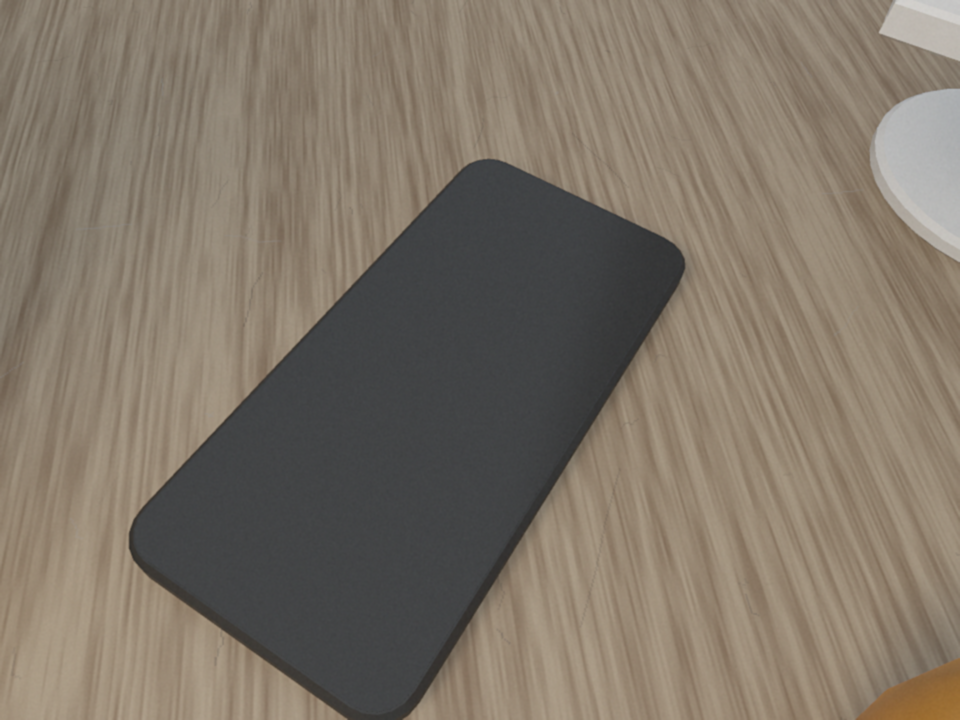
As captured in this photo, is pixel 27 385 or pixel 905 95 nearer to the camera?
pixel 27 385

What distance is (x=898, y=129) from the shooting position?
0.279 meters

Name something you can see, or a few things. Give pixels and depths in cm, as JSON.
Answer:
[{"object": "phone", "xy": [410, 439], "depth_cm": 19.8}]

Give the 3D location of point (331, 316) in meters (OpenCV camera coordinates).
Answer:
(-0.041, -0.012, 0.217)

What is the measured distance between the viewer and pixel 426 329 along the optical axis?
217 mm

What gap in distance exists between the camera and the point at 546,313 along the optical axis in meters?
0.222

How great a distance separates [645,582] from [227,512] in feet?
0.327

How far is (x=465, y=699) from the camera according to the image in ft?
0.566

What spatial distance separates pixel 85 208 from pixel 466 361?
0.427 ft

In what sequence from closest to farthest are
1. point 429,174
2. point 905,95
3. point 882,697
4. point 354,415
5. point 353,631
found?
point 882,697 < point 353,631 < point 354,415 < point 429,174 < point 905,95

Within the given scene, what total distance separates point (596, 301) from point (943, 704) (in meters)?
0.129

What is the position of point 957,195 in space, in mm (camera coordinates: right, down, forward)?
(157, -54, 262)

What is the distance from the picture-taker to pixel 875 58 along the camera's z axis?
0.315 metres

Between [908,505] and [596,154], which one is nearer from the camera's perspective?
[908,505]

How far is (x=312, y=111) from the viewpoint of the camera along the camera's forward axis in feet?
0.903

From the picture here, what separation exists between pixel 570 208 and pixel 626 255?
24 mm

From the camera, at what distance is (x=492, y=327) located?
8.60 inches

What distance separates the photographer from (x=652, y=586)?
0.621 feet
